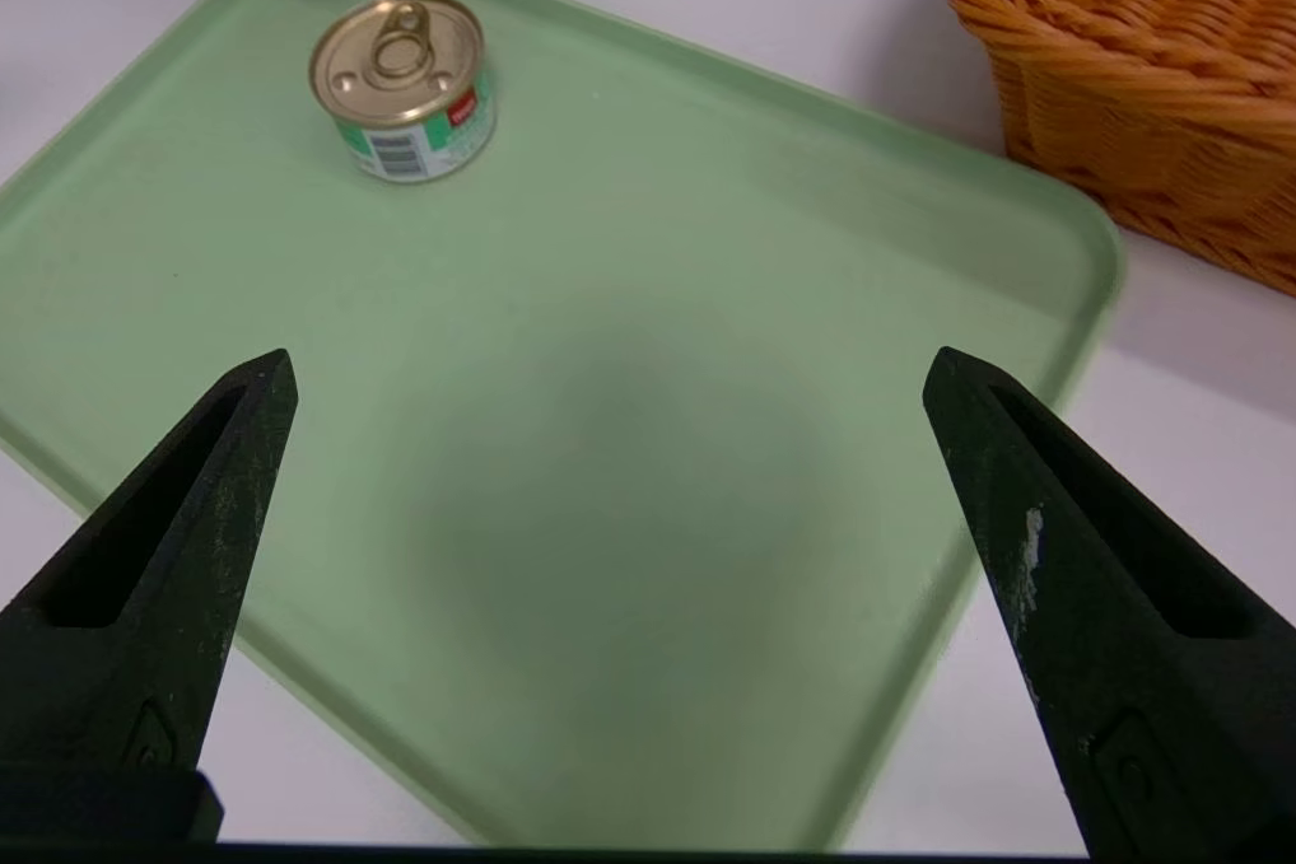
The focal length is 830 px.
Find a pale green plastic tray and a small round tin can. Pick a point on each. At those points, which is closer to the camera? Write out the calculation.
Pale green plastic tray: pixel (611, 579), depth ≈ 24.6 cm
Small round tin can: pixel (396, 64), depth ≈ 30.4 cm
Comparison: 24.6 < 30.4
Closer to the camera: pale green plastic tray
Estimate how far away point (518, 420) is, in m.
0.27
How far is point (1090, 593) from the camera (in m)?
0.08
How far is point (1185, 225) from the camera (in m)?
0.26
